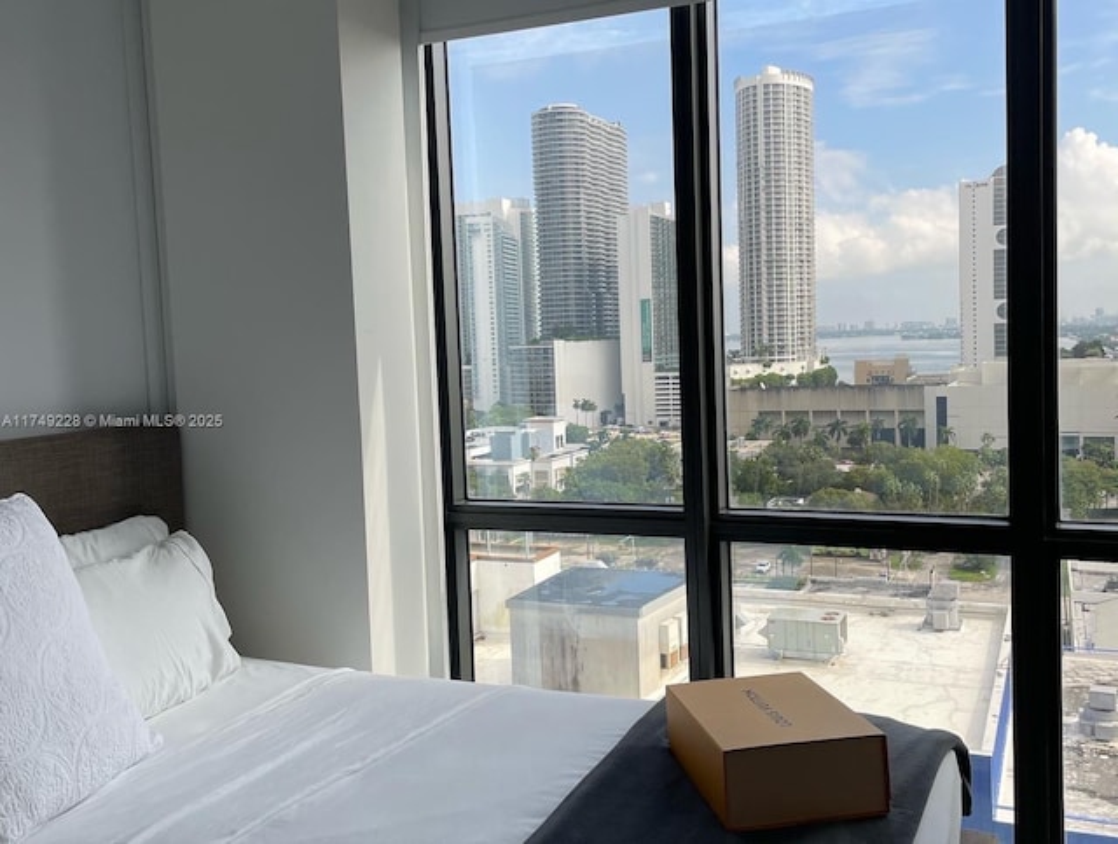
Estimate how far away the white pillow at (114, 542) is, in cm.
255.1
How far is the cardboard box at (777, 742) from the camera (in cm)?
167.6
